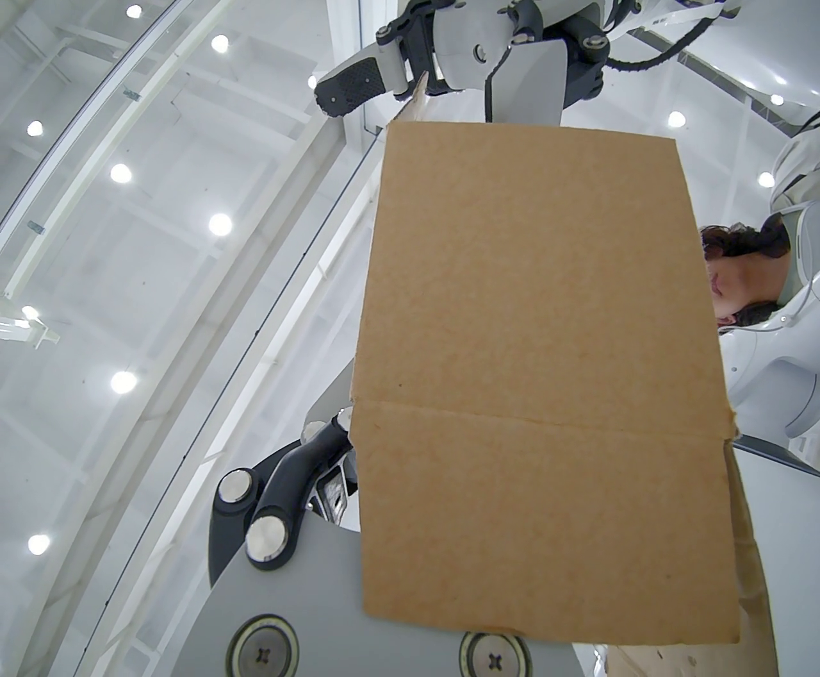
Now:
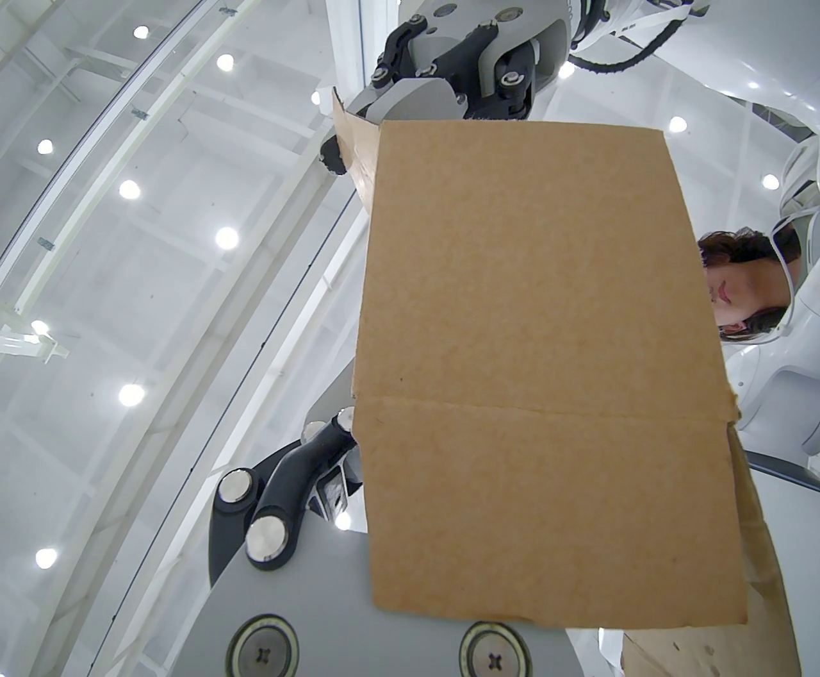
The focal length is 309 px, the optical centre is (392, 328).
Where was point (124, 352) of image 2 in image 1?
[116, 339]
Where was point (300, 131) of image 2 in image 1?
[295, 115]
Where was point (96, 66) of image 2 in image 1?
[88, 46]
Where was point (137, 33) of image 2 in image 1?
[130, 12]
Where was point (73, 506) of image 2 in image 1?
[66, 493]
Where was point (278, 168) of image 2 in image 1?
[273, 153]
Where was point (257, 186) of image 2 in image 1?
[252, 172]
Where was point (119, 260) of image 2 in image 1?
[110, 245]
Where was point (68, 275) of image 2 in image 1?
[58, 260]
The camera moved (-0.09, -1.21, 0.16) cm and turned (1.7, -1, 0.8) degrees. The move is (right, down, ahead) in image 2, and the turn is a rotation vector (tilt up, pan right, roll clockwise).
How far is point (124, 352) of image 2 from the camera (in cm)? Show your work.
Same point in image 1: (116, 339)
Lens distortion: small
Without the rotation = (116, 339) rotated by (-1.7, 1, -0.8) degrees = (125, 352)
Shift in x = 125 - 124 = 1 px, too small to triangulate
Depth ~ 325.2 cm
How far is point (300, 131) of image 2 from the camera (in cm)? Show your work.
Same point in image 1: (295, 115)
Lens distortion: small
Without the rotation = (295, 115) rotated by (-1.7, 1, -0.8) degrees = (300, 131)
Shift in x = 300 - 300 = 0 px, too small to triangulate
Depth ~ 331.5 cm
